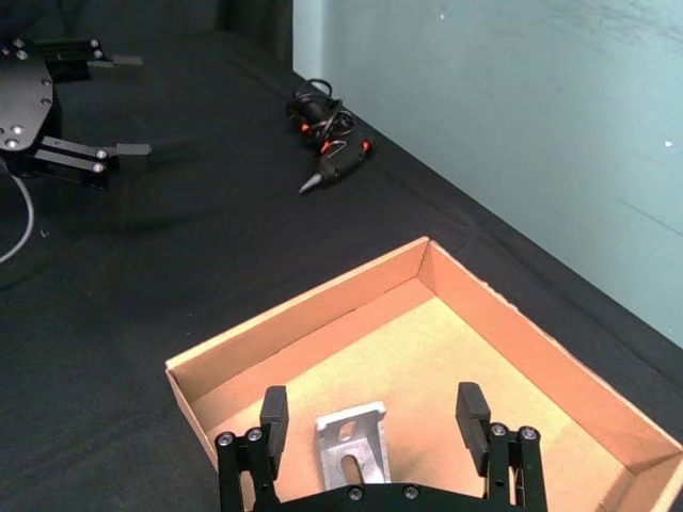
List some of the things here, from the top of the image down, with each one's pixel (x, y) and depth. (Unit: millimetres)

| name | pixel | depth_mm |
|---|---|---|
| cardboard box | [401, 329] | 301 |
| silver metal bracket | [355, 434] | 231 |

